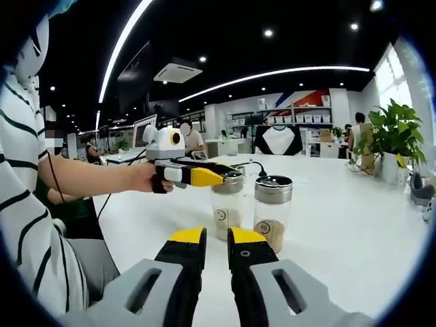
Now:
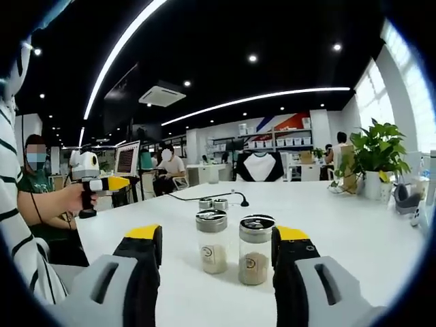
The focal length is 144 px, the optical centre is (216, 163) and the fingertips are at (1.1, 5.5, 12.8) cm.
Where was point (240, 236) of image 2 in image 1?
[254, 196]
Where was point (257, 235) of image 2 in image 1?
[273, 194]
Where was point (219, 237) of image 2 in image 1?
[233, 199]
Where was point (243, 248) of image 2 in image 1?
[258, 211]
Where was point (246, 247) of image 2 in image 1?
[261, 209]
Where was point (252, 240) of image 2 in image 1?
[268, 200]
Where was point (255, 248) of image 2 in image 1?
[271, 210]
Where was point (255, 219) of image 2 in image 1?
[271, 178]
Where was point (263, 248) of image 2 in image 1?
[279, 211]
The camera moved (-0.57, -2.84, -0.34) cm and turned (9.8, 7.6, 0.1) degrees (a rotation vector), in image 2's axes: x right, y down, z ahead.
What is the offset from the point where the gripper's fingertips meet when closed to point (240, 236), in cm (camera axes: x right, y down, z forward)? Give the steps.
Match in image 1: (254, 196)
Lens distortion: too large to triangulate
Depth: about 18.4 cm
Right of the camera: about 3.4 cm
Down from the camera: about 10.4 cm
Offset = (right, down, depth) - fingertips = (3.4, 10.4, 18.4) - (1.1, 5.5, 12.8) = (2.3, 4.9, 5.6) cm
Would closing now pinch that exact spot? no
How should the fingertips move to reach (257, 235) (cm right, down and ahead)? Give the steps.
Match in image 1: (273, 194)
Lens distortion: too large to triangulate
Depth: about 16.8 cm
Right of the camera: about 5.4 cm
Down from the camera: about 9.5 cm
Offset = (right, down, depth) - fingertips = (5.4, 9.5, 16.8) - (1.1, 5.5, 12.8) = (4.3, 4.0, 4.0) cm
Would closing now pinch that exact spot? no
